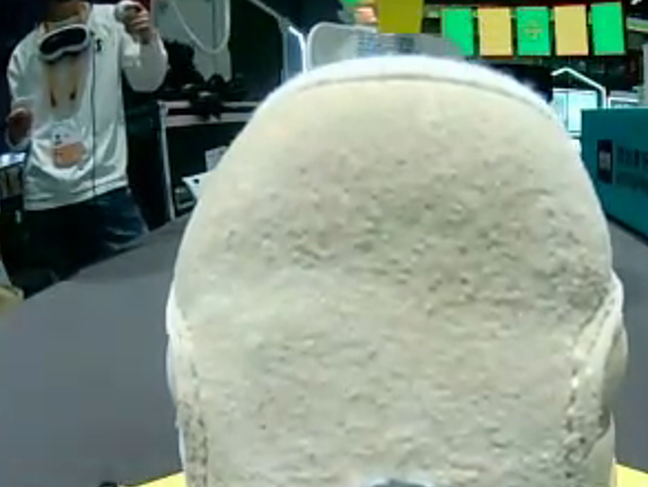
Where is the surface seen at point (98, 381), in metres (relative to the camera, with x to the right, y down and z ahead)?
(-0.130, 0.072, 0.234)

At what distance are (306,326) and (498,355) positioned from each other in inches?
0.93

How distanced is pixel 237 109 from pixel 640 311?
250.3 cm

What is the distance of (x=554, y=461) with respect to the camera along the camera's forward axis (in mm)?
49

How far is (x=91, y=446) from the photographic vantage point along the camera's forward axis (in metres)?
0.177

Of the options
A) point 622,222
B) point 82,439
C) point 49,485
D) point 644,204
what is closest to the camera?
point 49,485

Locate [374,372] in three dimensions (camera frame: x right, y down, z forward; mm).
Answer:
(6, 15, 53)

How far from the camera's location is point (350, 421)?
5.3 cm

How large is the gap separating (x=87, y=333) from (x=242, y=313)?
29.6cm

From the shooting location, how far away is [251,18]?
487.6 centimetres

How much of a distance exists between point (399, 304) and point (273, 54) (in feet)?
18.494

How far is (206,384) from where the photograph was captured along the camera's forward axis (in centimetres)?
6.0

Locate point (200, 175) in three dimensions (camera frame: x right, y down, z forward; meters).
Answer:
(-0.612, -0.335, 2.239)

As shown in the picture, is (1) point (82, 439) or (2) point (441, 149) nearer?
(2) point (441, 149)

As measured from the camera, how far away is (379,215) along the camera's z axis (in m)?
0.057

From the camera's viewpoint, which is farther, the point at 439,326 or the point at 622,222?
the point at 622,222

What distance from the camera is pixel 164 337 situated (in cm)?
28.6

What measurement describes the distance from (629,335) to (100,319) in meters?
0.357

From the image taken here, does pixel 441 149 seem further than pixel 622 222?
No

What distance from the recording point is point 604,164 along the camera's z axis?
0.511m

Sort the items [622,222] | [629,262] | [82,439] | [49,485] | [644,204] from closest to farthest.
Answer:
[49,485] < [82,439] < [629,262] < [644,204] < [622,222]

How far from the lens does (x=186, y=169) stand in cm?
215.1
